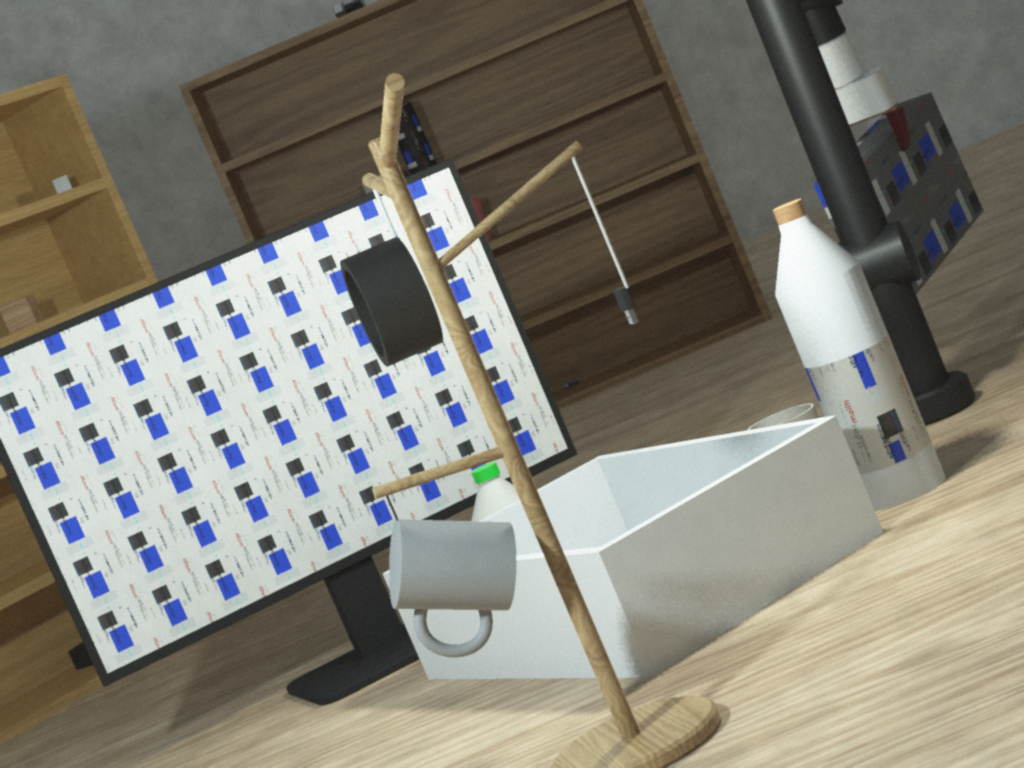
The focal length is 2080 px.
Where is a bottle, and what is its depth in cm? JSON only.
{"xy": [852, 362], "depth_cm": 201.5}
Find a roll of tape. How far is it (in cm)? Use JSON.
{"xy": [392, 301], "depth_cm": 161.7}
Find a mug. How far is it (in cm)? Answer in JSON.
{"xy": [452, 574], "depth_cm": 154.6}
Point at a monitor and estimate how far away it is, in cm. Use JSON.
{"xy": [259, 438], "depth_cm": 227.6}
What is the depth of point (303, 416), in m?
2.29
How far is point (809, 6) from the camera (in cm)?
262.6
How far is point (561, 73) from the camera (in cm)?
386.0
